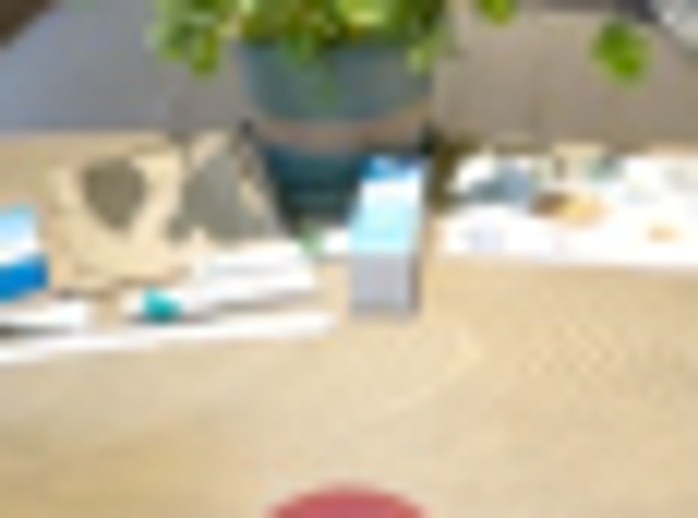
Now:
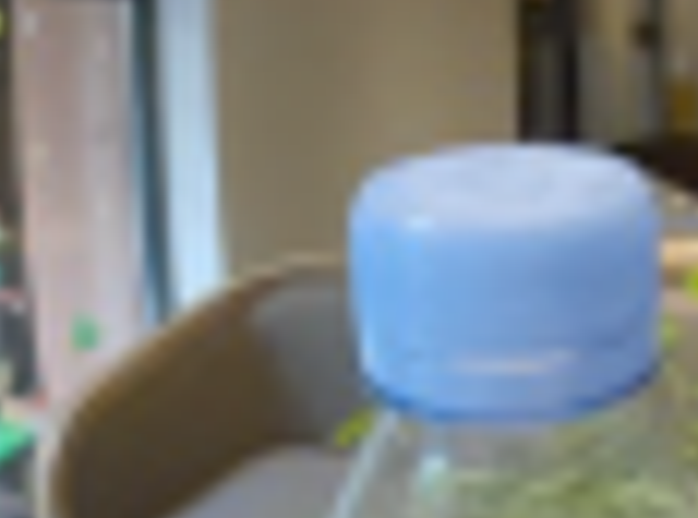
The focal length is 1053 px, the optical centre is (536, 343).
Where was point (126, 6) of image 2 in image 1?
out of view
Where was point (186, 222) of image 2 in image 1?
out of view
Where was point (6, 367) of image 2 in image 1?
out of view
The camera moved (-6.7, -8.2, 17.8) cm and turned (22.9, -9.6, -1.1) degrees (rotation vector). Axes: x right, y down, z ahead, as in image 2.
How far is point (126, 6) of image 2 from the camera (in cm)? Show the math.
In image 1: out of view, so can't triangulate
Depth by eye ≈ 168.7 cm
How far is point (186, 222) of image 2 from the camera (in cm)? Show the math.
In image 1: out of view, so can't triangulate
Depth by eye ≈ 181.8 cm
